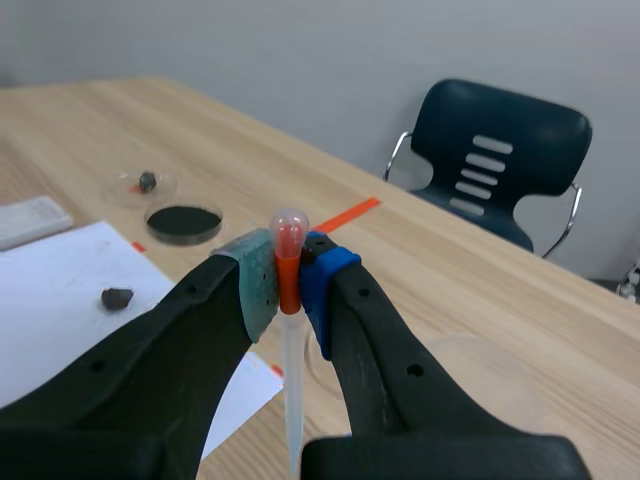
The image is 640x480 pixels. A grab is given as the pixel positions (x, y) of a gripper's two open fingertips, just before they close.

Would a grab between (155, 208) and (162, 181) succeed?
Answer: No

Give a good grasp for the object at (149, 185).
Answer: [[131, 187], [164, 186]]

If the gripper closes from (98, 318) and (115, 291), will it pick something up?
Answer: Yes

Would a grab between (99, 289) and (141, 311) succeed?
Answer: Yes

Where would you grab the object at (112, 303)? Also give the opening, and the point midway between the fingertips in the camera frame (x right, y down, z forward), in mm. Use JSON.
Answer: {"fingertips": [[90, 305], [144, 300]], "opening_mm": 45, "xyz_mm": [-188, 59, 351]}

